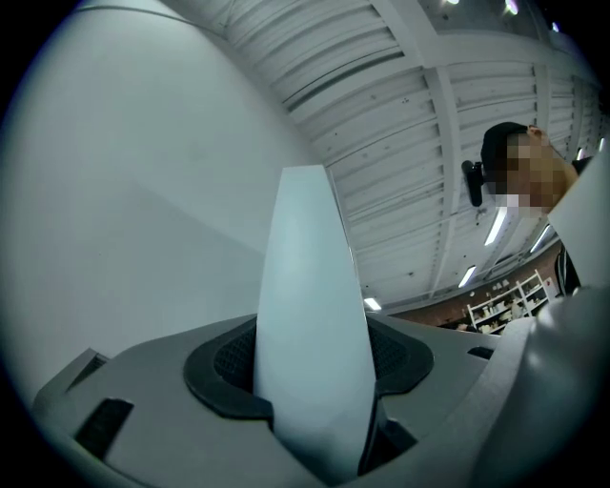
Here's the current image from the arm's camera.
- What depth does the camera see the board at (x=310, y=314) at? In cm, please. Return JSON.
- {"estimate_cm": 7.4}
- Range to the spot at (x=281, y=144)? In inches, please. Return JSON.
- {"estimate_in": 23.3}
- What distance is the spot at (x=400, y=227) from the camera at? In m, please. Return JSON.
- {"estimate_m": 1.911}
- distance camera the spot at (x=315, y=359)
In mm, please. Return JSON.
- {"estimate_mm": 59}
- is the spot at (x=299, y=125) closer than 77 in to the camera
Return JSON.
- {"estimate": true}
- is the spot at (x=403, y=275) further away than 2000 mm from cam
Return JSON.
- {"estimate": true}
